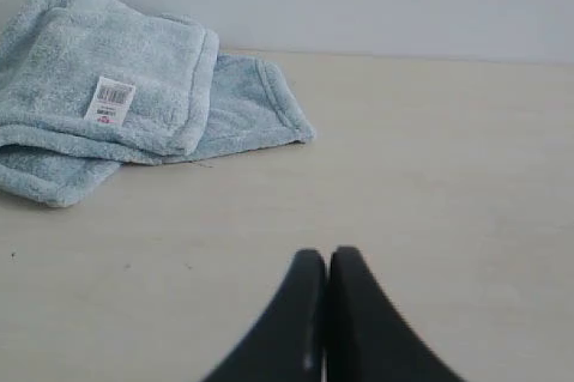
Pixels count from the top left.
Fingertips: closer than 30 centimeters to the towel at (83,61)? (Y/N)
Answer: N
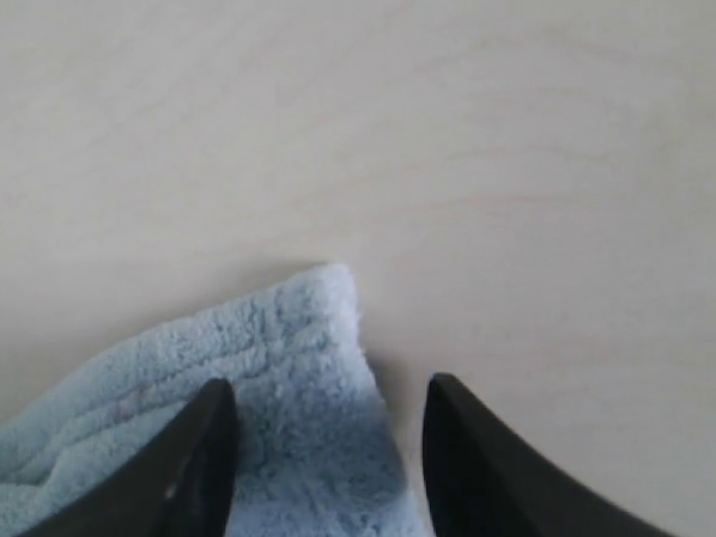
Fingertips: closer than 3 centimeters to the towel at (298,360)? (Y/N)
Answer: Y
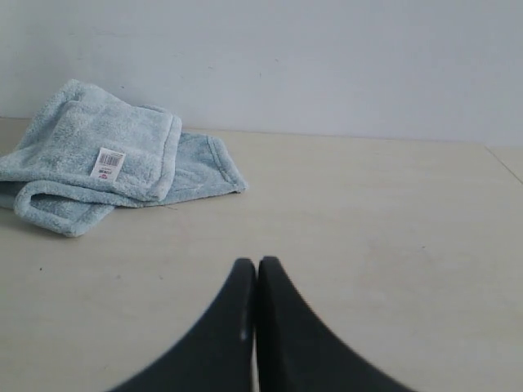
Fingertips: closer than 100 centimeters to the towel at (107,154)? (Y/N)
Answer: Y
